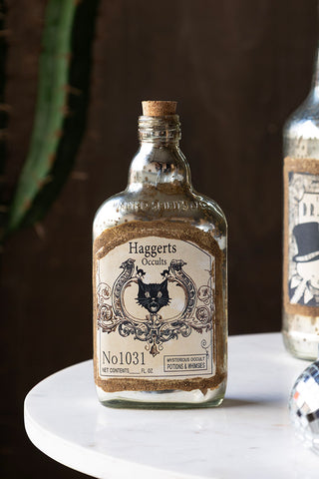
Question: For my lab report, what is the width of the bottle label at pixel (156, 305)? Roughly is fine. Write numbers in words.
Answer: Eight centimetres.

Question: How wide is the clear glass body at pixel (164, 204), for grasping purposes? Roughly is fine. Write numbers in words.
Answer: Nine centimetres.

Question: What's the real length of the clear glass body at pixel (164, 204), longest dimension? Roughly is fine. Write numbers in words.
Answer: Twenty centimetres.

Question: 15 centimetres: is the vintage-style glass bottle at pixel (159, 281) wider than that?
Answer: No.

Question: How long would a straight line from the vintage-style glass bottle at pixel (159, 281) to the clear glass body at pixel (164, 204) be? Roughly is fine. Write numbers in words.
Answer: Five centimetres.

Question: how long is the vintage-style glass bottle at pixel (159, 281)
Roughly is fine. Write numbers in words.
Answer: Twenty centimetres.

